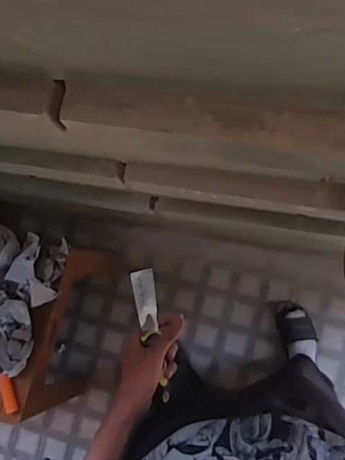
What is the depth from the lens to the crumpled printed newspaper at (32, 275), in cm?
110.8
